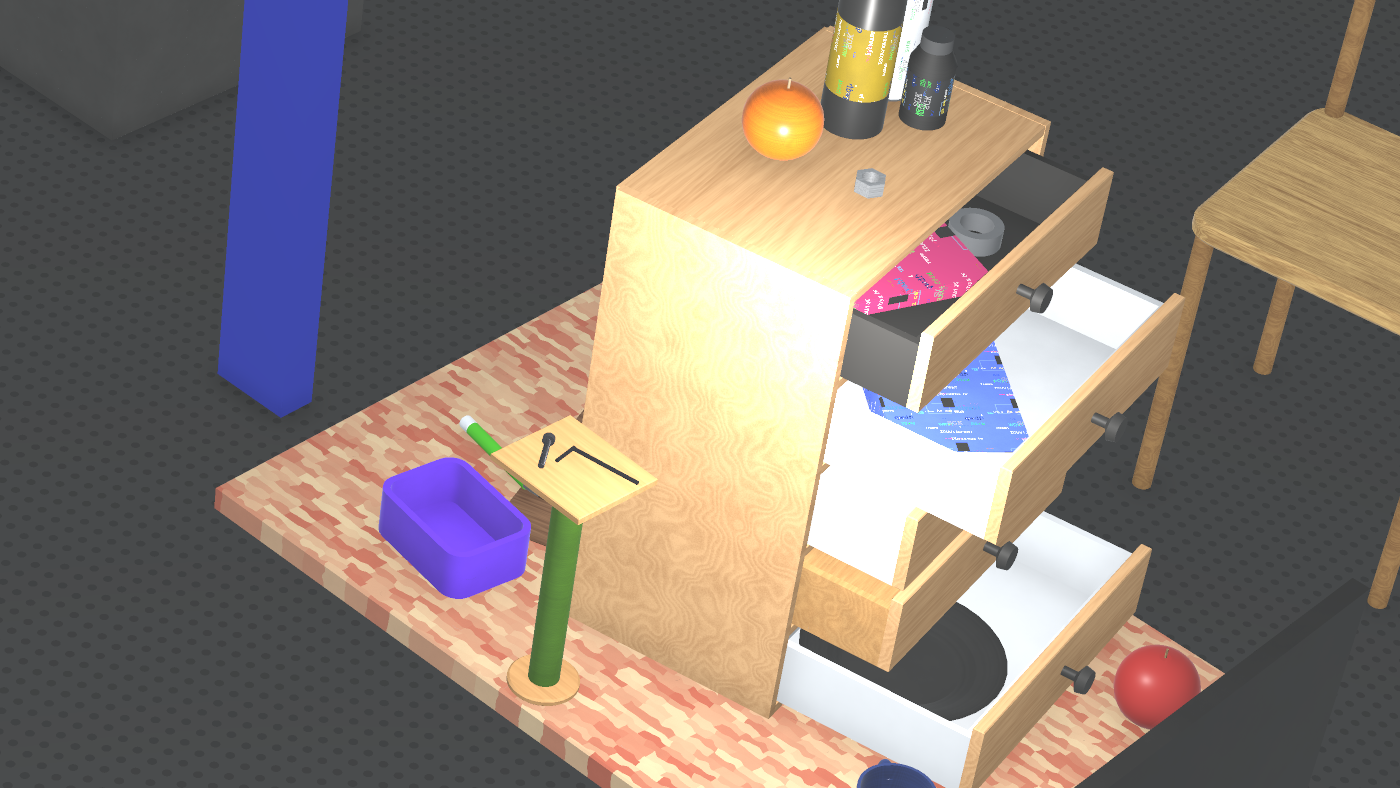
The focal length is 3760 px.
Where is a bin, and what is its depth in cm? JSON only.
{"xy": [454, 527], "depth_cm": 364.5}
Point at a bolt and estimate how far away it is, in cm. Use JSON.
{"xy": [547, 443], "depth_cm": 334.0}
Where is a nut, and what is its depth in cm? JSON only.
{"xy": [869, 183], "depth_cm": 332.3}
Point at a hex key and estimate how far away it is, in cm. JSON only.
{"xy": [598, 462], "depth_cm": 333.8}
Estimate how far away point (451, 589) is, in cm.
355.9
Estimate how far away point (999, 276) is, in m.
3.28
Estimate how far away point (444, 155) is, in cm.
581.5
